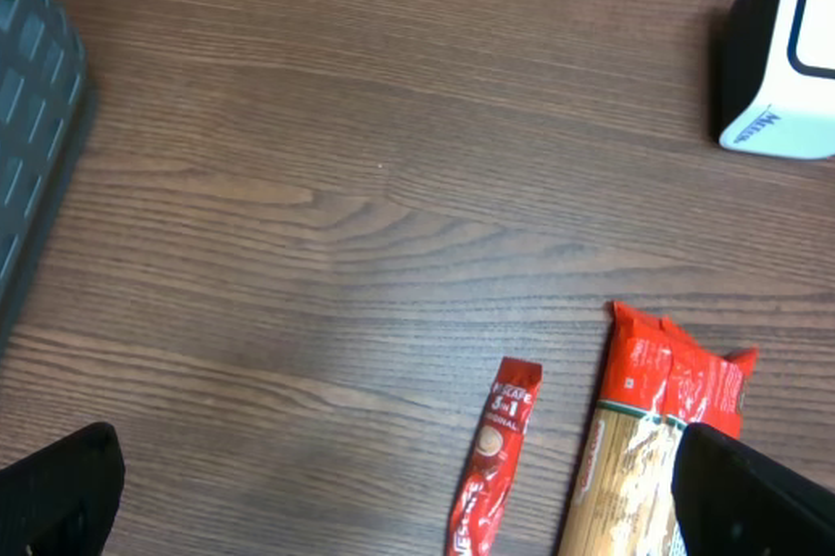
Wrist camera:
Ignoring sideways offset, the white barcode scanner at (813,79) is ahead of the fingertips along the gripper's axis by 27.0 centimeters.
To line up with the slim red sachet at (476,516), the gripper must shift right.
Measured along the approach axis, the fingertips are short of the slim red sachet at (476,516) by 13.9 centimeters.
The in-plane displacement between the gripper axis and the white barcode scanner at (813,79) amounts to 26.1 centimeters to the right and 3.6 centimeters up.
